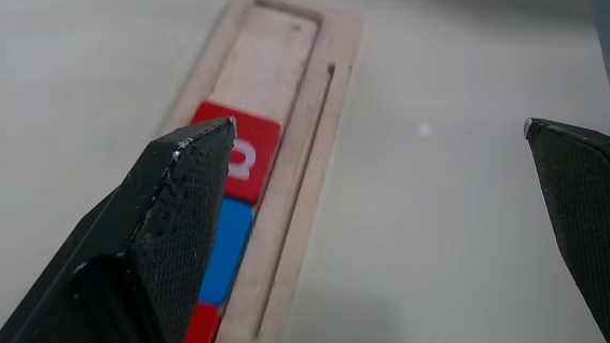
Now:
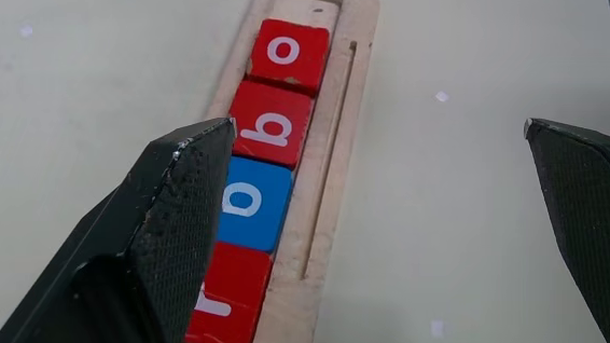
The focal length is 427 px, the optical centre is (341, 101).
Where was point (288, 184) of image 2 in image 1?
[247, 223]
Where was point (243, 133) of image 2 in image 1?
hidden
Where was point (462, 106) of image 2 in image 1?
[446, 141]
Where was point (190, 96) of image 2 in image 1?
[143, 114]
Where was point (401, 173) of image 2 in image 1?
[376, 214]
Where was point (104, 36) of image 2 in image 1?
[50, 39]
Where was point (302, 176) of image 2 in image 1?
[264, 212]
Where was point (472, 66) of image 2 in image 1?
[458, 98]
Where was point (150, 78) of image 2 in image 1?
[99, 90]
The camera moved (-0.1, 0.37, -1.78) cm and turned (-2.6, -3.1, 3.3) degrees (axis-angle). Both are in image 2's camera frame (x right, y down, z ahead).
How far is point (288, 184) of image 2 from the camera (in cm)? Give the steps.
In image 1: (247, 223)
Lens distortion: small
Corrected for the turn = (247, 223) rotated by (2.6, 3.1, -3.3) degrees = (278, 206)
Shift in y = 206 - 184 = 22 px
Pixels from centre = 206 - 101 = 105 px
Depth = (focal length * move down - pixels from centre * move ahead) / shift = (427 * 0.37 - 105 * (-1.78)) / 22 = (157.99 - (-186.9)) / 22 = 344.89 / 22 = 15.7 cm
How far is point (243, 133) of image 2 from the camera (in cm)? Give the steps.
In image 1: hidden, so can't triangulate
Depth by eye ≈ 16.5 cm
